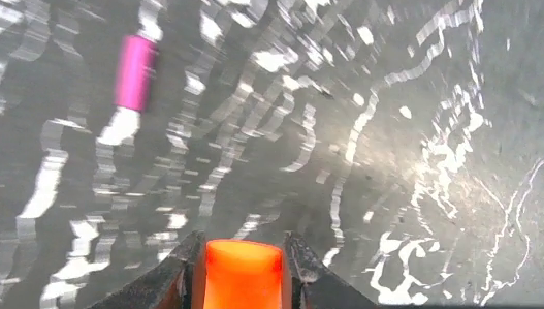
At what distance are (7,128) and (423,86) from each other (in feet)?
0.865

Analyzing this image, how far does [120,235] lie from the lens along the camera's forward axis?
27.6cm

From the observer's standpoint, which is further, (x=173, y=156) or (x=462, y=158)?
(x=173, y=156)

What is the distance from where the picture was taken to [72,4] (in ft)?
0.959

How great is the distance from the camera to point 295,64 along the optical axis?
0.265 m

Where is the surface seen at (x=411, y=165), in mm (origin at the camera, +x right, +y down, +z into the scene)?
(77, 7, 250)

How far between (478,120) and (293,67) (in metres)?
0.106

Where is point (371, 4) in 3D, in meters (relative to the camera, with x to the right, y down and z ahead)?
(0.056, -0.084, 0.260)

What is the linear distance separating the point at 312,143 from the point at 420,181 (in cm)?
6.4

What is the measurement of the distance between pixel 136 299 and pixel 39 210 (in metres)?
0.237

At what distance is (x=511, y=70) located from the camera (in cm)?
24.5

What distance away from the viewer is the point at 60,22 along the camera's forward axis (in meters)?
0.293

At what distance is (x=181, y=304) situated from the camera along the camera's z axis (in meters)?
0.091

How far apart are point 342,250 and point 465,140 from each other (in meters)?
0.091

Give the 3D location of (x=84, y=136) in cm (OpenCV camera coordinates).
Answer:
(-12.0, -1.1, 28.5)

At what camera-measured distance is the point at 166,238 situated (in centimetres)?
27.1

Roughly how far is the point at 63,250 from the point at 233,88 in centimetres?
15.1

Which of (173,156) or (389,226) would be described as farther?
(173,156)

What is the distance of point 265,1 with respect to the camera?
271 mm

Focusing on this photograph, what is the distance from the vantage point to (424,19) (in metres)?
0.255

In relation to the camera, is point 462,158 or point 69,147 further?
point 69,147
